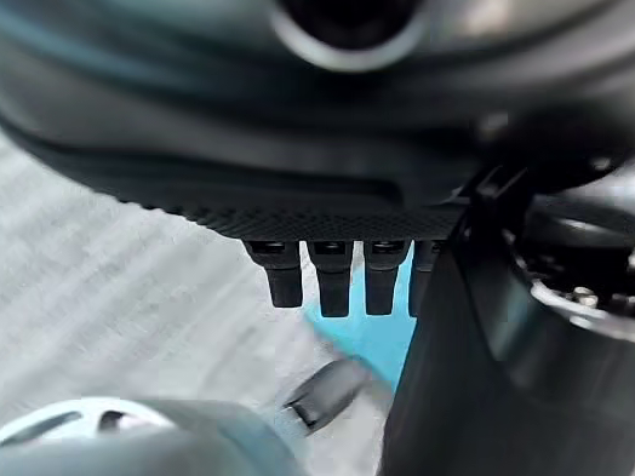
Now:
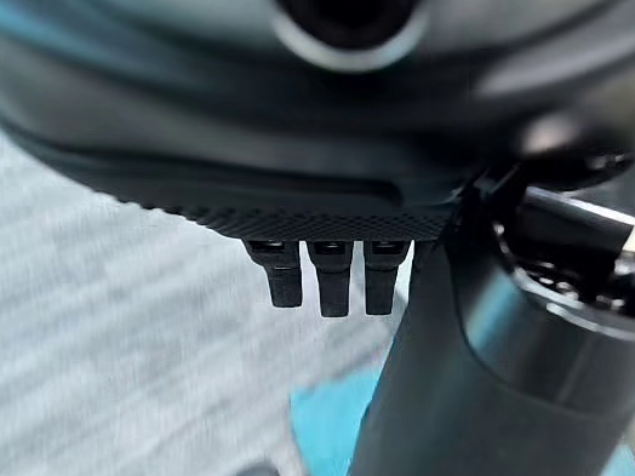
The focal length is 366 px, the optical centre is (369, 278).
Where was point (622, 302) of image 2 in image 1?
on the gripper
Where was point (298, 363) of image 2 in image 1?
hidden
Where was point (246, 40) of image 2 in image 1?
on the gripper
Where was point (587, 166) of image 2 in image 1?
on the gripper
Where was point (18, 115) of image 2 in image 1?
on the gripper
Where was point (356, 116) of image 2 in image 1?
on the gripper
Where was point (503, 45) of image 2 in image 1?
on the gripper
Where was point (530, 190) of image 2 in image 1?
moved
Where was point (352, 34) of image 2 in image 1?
on the gripper
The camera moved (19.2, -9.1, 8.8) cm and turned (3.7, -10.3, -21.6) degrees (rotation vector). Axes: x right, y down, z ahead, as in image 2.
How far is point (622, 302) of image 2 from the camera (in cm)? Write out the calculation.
In image 1: it moves with the camera, so can't triangulate
Depth by eye ≈ 6.3 cm
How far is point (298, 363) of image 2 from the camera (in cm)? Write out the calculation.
In image 1: hidden, so can't triangulate
Depth by eye ≈ 63.9 cm
